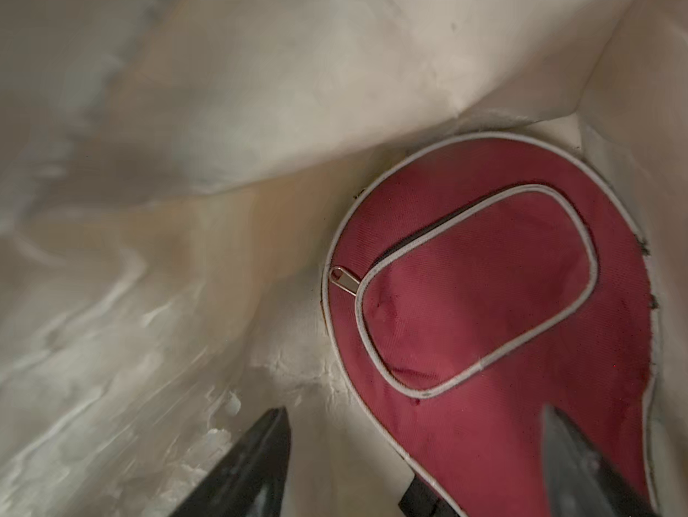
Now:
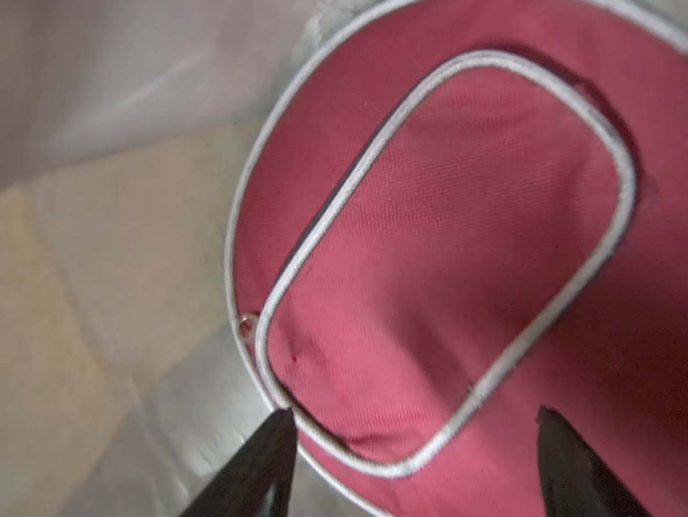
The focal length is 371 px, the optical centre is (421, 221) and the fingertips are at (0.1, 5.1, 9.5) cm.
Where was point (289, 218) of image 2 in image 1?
[400, 221]
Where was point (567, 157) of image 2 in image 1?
[568, 256]
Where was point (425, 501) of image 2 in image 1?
[420, 421]
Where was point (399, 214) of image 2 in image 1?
[475, 248]
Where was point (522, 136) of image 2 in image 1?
[552, 237]
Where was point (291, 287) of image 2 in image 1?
[393, 264]
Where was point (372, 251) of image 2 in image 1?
[450, 263]
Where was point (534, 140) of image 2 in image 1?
[556, 241]
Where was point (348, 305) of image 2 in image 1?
[423, 287]
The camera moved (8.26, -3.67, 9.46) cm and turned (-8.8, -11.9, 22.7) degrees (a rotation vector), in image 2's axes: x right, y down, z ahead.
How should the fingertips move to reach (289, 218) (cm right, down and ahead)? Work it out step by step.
Match in image 1: (400, 221)
Lens distortion: small
Corrected for the turn = (400, 221) rotated by (8.8, 11.9, -22.7) degrees = (466, 158)
Disparity in x = 466 - 289 = 177 px
Pixels from centre = 466 - 421 = 45 px
Depth = (focal length * move right - pixels from centre * move ahead) / disparity = (371 * 8.26 - 45 * 9.46) / 177 = (3064.46 - 425.7) / 177 = 2638.76 / 177 = 14.9 cm
Right of the camera = (x - centre x) * depth / focal length = (289 - 421) * 14.9 / 371 = -5.3 cm
Down from the camera = (y - centre y) * depth / focal length = (218 - 221) * 14.9 / 371 = -0.1 cm
From the fingertips = (right, down, depth) - fingertips = (-5.3, -0.1, 14.9) - (0.1, 5.1, 9.5) = (-5.4, -5.2, 5.4) cm
Between the fingers? no
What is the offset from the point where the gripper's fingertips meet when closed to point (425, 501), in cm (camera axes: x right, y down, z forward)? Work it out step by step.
Match in image 1: (420, 421)
Lens distortion: small
Corrected for the turn = (420, 421) rotated by (8.8, 11.9, -22.7) degrees = (559, 331)
Disparity in y = 331 - 501 = -170 px
Pixels from centre = 331 - 221 = 110 px
Depth = (focal length * move down - pixels from centre * move ahead) / disparity = (371 * (-3.67) - 110 * 9.46) / (-170) = (-1361.57 - 1040.6) / (-170) = -2402.17 / (-170) = 14.1 cm
Right of the camera ~ 0.2 cm
Down from the camera ~ 10.0 cm
From the fingertips = (right, down, depth) - fingertips = (0.2, 10.0, 14.1) - (0.1, 5.1, 9.5) = (0.1, 4.9, 4.6) cm
Between the fingers? no
